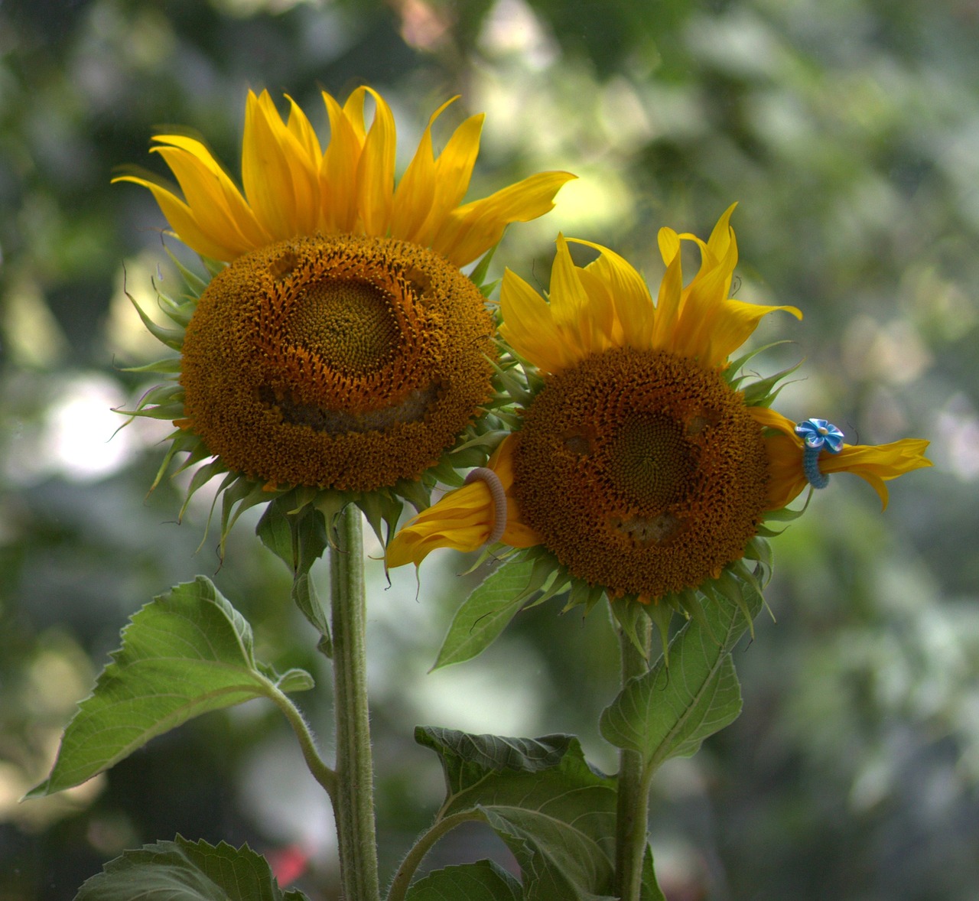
### If I'm looking through this camera, how far away is the green leaf at <164, 680>?
Along the camera's viewing axis, the green leaf at <164, 680> is 73 cm out.

### To pick up the sunflower center disk at <336, 362>, how wide is it across?
For the sunflower center disk at <336, 362>, the width is 13 cm.

### What size is the blue flower hair clip along its longest edge?
Measured end to end, the blue flower hair clip is approximately 3 cm.

### How far into the scene is the sunflower center disk at <336, 362>, counting from the camera?
The range from the camera to the sunflower center disk at <336, 362> is 64 cm.

### In this picture, how far from the camera is the blue flower hair clip?
In camera coordinates, the blue flower hair clip has a depth of 65 cm.

